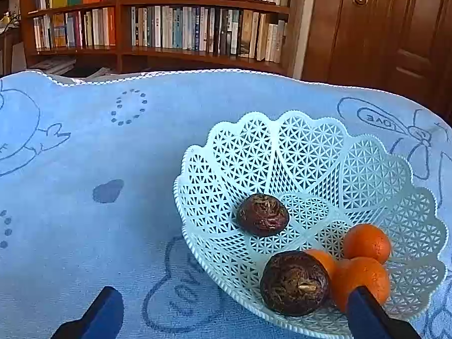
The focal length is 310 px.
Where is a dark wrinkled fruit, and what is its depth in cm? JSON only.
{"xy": [295, 285], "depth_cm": 16.8}
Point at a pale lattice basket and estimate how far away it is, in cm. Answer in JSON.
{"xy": [334, 180], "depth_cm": 29.4}
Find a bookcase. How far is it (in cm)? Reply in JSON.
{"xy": [103, 26], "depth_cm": 130.5}
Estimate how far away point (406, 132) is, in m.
0.438
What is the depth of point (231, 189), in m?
0.268
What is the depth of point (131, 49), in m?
1.323
